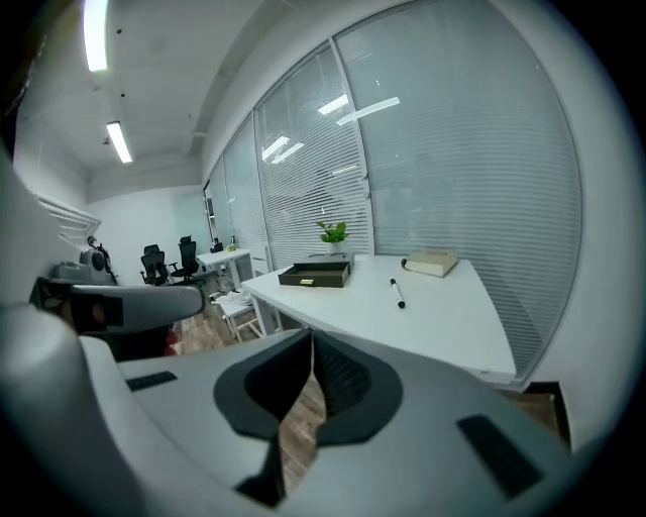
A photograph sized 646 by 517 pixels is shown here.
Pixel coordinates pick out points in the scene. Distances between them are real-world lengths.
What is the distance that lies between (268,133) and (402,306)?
65.82 inches

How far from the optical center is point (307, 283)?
1.618 feet

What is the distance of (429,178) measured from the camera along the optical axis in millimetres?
560

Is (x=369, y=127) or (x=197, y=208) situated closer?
(x=369, y=127)

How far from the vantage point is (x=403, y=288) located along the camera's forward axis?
1.287 ft

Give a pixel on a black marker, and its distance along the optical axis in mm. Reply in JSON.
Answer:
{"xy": [398, 294], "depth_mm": 349}

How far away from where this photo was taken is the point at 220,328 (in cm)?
146.1

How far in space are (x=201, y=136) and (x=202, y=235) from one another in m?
2.289

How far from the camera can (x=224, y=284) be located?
229.2cm

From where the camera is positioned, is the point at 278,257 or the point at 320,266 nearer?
the point at 320,266

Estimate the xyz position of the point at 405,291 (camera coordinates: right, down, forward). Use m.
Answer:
(0.240, 0.092, 0.375)

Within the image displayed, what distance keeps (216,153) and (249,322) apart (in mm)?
2776

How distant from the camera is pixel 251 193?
5.091 feet

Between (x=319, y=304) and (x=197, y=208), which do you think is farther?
(x=197, y=208)

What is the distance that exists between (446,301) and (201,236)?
4342mm

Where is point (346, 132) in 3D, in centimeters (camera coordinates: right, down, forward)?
(17.5, -73.7, 74.2)

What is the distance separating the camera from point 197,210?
310.8 centimetres

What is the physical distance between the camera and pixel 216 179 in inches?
91.67

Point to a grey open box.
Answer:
(315, 274)

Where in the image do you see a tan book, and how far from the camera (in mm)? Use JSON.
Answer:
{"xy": [431, 264], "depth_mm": 442}
